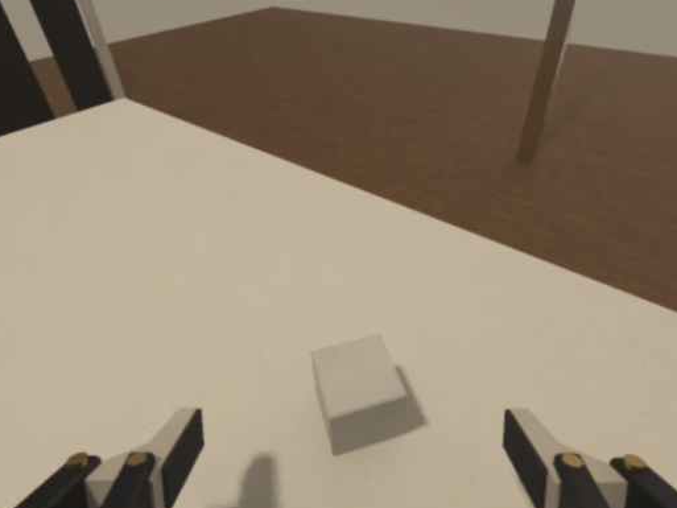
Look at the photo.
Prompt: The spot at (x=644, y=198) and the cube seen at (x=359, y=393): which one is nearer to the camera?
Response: the cube seen at (x=359, y=393)

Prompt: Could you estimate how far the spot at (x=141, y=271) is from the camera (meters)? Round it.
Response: roughly 0.25 meters

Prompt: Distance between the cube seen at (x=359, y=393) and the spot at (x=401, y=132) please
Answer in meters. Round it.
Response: roughly 2.35 meters

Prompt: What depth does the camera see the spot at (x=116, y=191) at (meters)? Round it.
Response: roughly 0.32 meters

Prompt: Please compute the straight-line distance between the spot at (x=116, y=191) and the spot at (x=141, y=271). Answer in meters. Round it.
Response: roughly 0.11 meters

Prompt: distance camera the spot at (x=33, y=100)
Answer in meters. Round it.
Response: roughly 0.70 meters

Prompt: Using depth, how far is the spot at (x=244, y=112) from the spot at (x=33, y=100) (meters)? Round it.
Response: roughly 2.07 meters

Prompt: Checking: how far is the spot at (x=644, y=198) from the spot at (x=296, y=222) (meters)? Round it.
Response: roughly 2.01 meters

